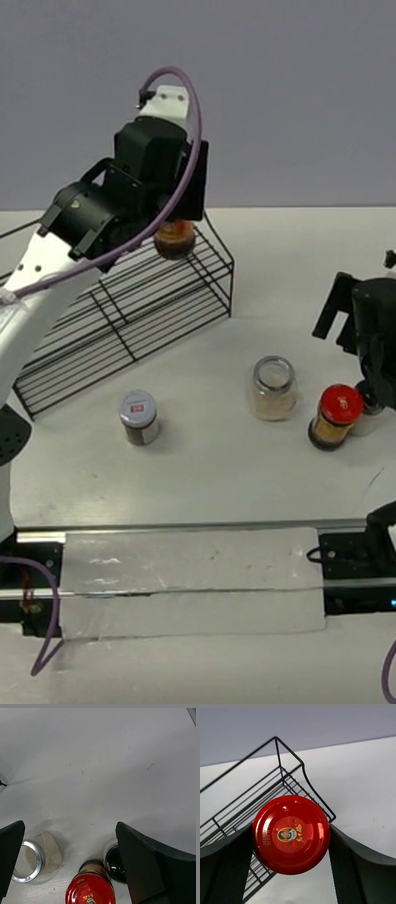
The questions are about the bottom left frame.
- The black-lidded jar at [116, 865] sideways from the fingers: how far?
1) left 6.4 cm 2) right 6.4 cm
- 2) right 6.4 cm
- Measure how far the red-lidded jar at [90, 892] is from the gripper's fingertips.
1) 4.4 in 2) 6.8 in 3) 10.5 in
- 1) 4.4 in
